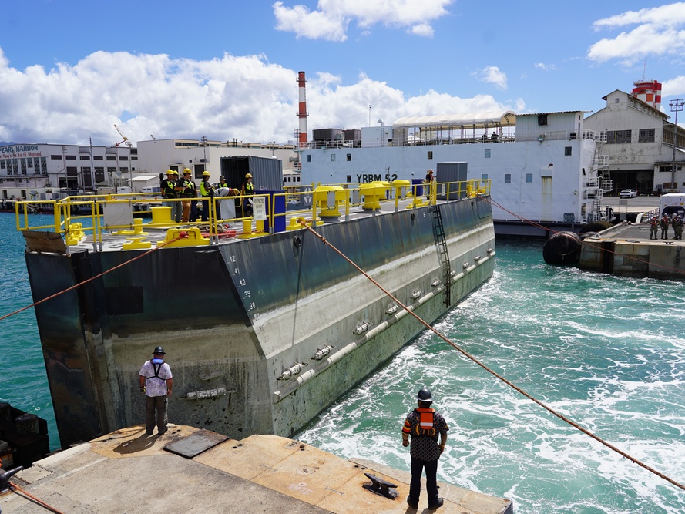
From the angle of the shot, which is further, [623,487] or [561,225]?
[561,225]

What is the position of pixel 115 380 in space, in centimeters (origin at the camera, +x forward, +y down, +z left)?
(1018, 237, 437)

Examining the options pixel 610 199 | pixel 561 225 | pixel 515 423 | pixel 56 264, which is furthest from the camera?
pixel 610 199

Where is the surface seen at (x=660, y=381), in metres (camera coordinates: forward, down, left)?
(14.93, 3.42, -8.78)

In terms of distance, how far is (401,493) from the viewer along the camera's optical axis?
7476 millimetres

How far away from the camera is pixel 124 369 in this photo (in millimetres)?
10203

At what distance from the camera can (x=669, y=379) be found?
15.0 m

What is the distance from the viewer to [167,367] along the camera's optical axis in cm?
897

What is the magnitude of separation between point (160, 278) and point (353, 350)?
5861 mm

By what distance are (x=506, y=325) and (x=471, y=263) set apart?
6388 mm

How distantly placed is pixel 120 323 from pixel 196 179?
6959cm

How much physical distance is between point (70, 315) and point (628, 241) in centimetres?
3016

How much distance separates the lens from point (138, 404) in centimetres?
1030

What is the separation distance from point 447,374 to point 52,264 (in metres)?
10.7

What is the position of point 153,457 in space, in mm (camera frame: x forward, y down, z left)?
(8245, 3114, 2936)

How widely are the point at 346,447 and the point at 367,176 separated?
124 ft

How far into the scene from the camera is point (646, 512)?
30.9ft

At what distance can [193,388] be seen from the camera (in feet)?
33.8

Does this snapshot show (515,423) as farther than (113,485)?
Yes

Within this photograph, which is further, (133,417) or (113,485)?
(133,417)

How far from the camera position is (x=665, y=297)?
81.6ft

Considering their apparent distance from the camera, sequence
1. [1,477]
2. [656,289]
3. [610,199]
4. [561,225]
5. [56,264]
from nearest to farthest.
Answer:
[1,477], [56,264], [656,289], [561,225], [610,199]

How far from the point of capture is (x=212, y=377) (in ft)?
34.0
